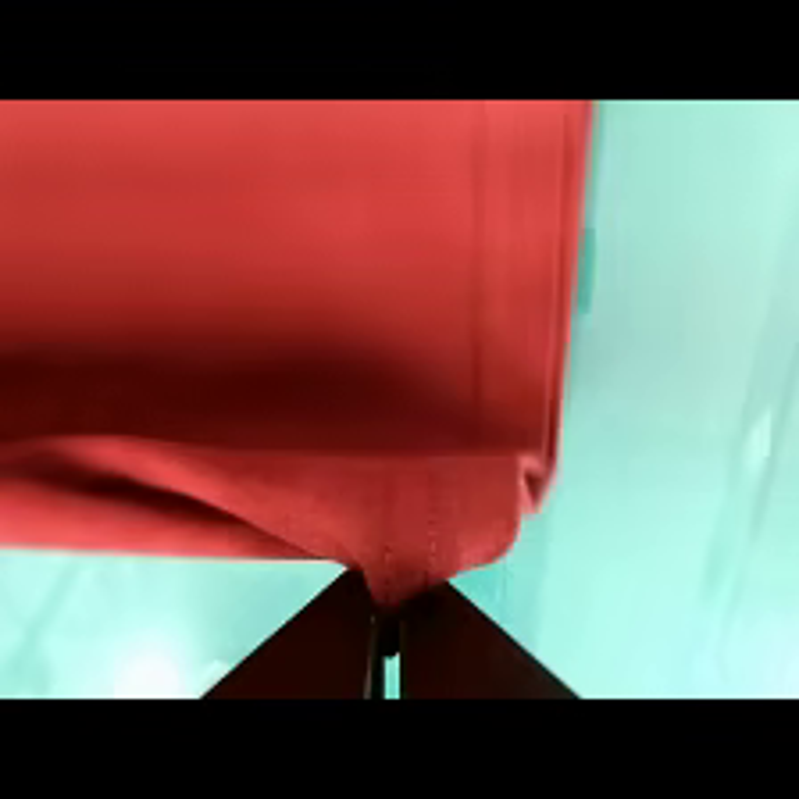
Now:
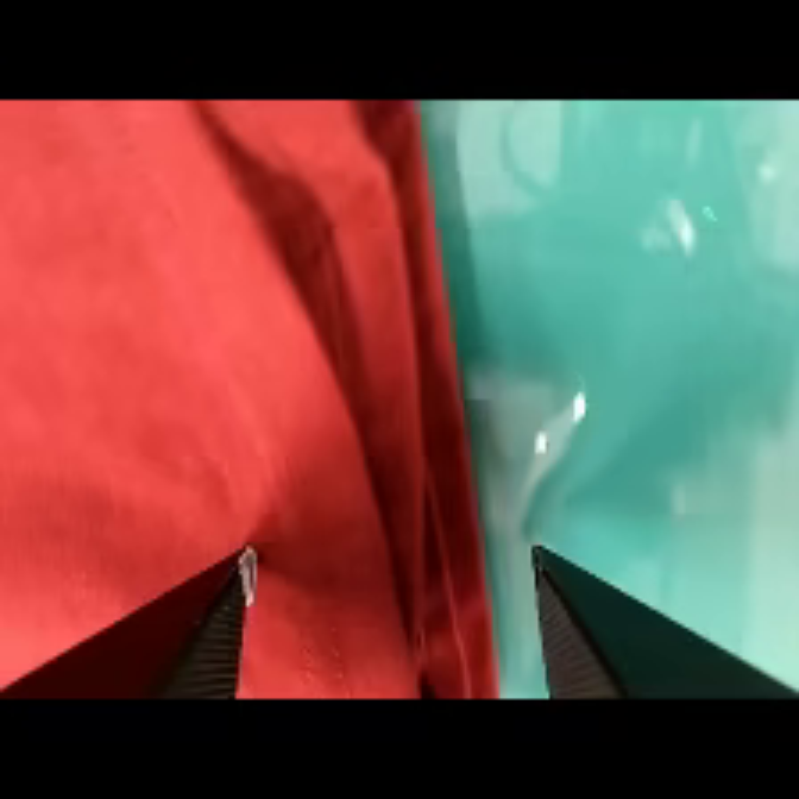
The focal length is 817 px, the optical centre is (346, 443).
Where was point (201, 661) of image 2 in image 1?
on the gripper
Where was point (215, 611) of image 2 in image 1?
on the gripper
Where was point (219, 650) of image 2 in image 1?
on the gripper
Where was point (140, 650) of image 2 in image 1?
on the gripper
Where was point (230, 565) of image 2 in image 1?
on the gripper
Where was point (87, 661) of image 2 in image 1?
on the gripper
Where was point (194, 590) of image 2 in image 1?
on the gripper
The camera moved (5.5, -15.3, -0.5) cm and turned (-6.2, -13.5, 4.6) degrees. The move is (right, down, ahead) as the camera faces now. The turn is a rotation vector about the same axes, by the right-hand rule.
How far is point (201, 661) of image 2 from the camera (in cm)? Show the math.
Same point in image 1: it moves with the camera, so can't triangulate
Estimated depth ≈ 13.4 cm
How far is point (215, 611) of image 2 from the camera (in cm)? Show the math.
Same point in image 1: it moves with the camera, so can't triangulate
Estimated depth ≈ 13.9 cm
